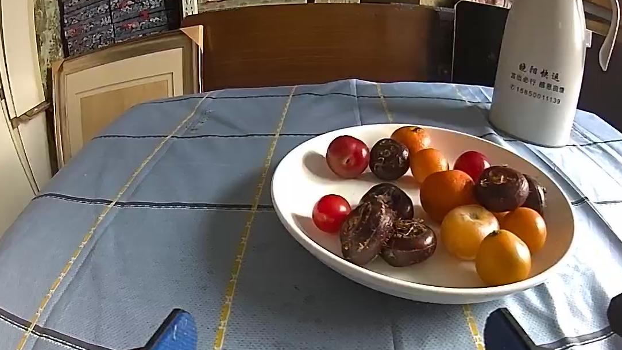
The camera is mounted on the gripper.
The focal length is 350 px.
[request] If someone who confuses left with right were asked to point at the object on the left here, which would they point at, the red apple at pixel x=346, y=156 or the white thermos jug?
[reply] the white thermos jug
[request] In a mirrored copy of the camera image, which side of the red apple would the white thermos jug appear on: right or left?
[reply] left
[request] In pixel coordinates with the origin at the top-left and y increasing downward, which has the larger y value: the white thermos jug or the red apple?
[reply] the red apple
